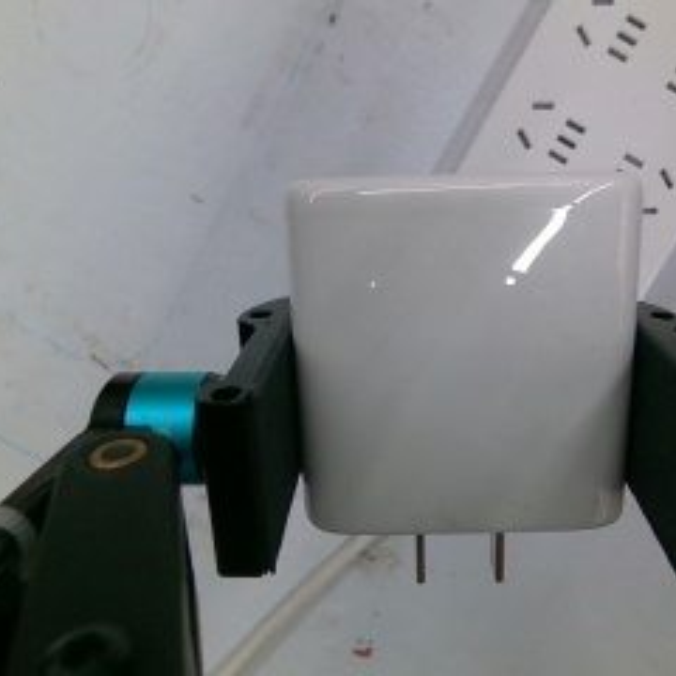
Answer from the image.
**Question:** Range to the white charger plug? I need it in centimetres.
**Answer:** 8.6 centimetres

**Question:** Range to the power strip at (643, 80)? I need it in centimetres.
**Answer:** 22.2 centimetres

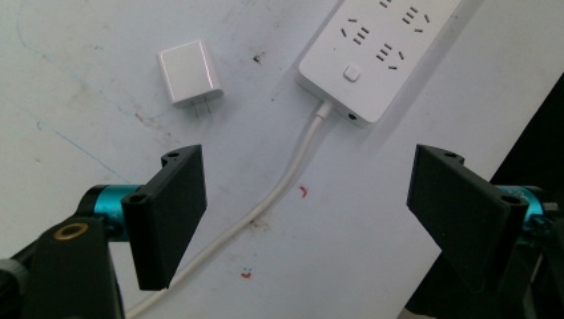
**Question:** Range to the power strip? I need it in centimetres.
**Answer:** 25.3 centimetres

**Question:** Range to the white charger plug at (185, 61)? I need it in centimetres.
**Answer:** 25.2 centimetres

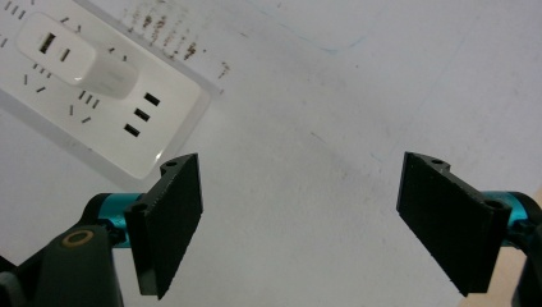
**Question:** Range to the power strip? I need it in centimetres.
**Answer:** 20.6 centimetres

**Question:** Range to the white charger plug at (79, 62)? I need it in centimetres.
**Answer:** 18.4 centimetres

